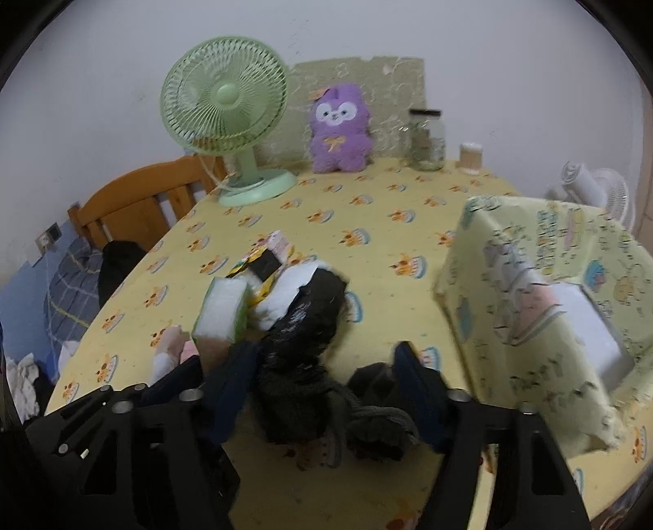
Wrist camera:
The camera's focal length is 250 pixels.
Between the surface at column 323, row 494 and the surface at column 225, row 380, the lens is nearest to the surface at column 225, row 380.
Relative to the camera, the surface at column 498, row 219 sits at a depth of 139 mm.
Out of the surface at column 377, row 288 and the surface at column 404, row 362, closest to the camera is the surface at column 404, row 362.
